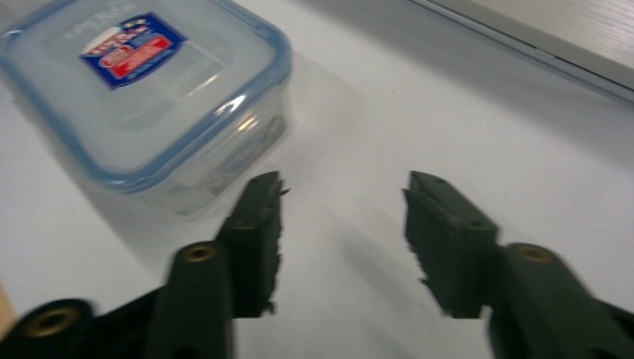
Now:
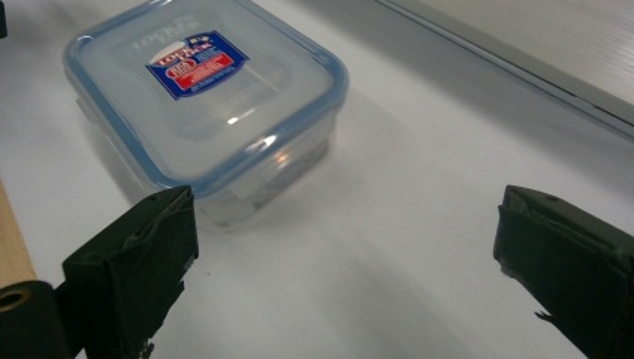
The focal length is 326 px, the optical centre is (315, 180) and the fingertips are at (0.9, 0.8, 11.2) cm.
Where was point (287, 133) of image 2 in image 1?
[229, 115]
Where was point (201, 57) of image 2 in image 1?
[137, 42]
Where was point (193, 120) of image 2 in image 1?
[132, 109]
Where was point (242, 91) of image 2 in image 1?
[181, 75]
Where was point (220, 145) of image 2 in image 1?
[162, 133]
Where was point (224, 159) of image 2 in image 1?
[166, 147]
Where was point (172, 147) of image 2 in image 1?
[112, 140]
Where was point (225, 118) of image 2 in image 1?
[164, 105]
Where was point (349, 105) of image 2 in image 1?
[300, 78]
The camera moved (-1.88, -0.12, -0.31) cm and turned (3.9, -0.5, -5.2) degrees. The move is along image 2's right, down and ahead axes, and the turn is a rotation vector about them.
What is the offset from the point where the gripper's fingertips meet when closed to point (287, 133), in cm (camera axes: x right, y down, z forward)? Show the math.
In image 1: (229, 115)
Lens distortion: small
With the camera's turn undone = (229, 115) rotated by (-3.9, 0.5, 5.2) degrees = (238, 131)
Disparity in x = 238 − 287 = -49 px
Pixels from centre = 238 − 315 = -77 px
Depth = (focal length × move right − pixels from centre × move ahead) ÷ disparity = (326 × (-1.88) − (-77) × (-0.31)) ÷ (-49) = (-612.88 − 23.87) ÷ (-49) = -636.75 ÷ (-49) = 13.0 cm
Right of the camera = (x − centre x) × depth ÷ focal length = (287 − 315) × 13.0 ÷ 326 = -1.1 cm
Down from the camera = (y − centre y) × depth ÷ focal length = (133 − 180) × 13.0 ÷ 326 = -1.9 cm
From the fingertips = (right, down, depth) − fingertips = (-1.1, -1.9, 13.0) − (0.9, 0.8, 11.2) = (-2.0, -2.7, 1.8) cm
Between the fingers? no
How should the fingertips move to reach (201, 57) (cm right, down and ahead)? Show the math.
In image 1: (137, 42)
Lens distortion: small
With the camera's turn undone = (137, 42) rotated by (-3.9, 0.5, 5.2) degrees = (157, 53)
Disparity in x = 157 − 201 = -44 px
Pixels from centre = 157 − 315 = -158 px
Depth = (focal length × move right − pixels from centre × move ahead) ÷ disparity = (326 × (-1.88) − (-158) × (-0.31)) ÷ (-44) = (-612.88 − 48.98) ÷ (-44) = -661.86 ÷ (-44) = 15.0 cm
Right of the camera = (x − centre x) × depth ÷ focal length = (201 − 315) × 15.0 ÷ 326 = -5.2 cm
Down from the camera = (y − centre y) × depth ÷ focal length = (57 − 180) × 15.0 ÷ 326 = -5.7 cm
From the fingertips = (right, down, depth) − fingertips = (-5.2, -5.7, 15.0) − (0.9, 0.8, 11.2) = (-6.1, -6.5, 3.8) cm
Between the fingers? no
